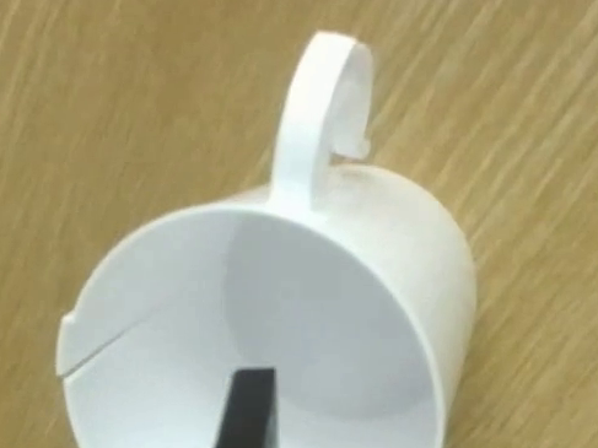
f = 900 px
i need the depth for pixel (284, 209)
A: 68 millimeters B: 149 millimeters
B: 149 millimeters
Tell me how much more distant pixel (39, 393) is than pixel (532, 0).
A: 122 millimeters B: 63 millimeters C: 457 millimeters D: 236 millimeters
B: 63 millimeters
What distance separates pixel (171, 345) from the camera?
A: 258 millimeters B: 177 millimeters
B: 177 millimeters
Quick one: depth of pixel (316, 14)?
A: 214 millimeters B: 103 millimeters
A: 214 millimeters
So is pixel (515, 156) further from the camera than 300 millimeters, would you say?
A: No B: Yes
A: No
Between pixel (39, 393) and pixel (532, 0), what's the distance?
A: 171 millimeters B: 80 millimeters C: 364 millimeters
A: 171 millimeters
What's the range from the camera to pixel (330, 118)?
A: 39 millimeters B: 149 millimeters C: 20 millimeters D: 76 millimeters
B: 149 millimeters
